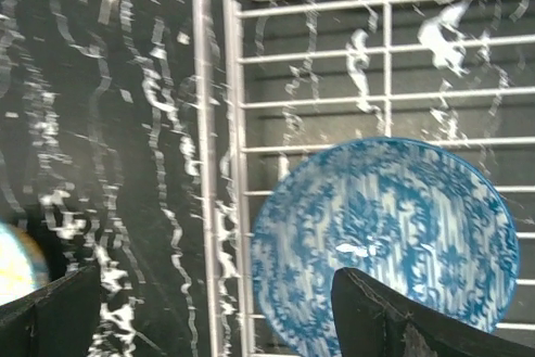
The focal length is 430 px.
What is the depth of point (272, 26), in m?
0.289
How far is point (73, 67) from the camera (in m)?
0.325
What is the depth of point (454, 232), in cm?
21.5
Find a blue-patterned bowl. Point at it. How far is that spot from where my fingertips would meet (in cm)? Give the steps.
Where the fingertips would meet: pixel (216, 275), depth ≈ 14.9 cm
Blue-patterned bowl: pixel (398, 209), depth ≈ 22.8 cm
Ahead = object depth - fingertip depth = 22.8 - 14.9 = 7.9 cm
Right of the fingertips ≈ 9.3 cm
Down from the fingertips ≈ -2.6 cm
Straight-line distance = √(ahead² + right² + down²) = √(7.9² + 9.3² + (-2.6)²) = 12.5 cm
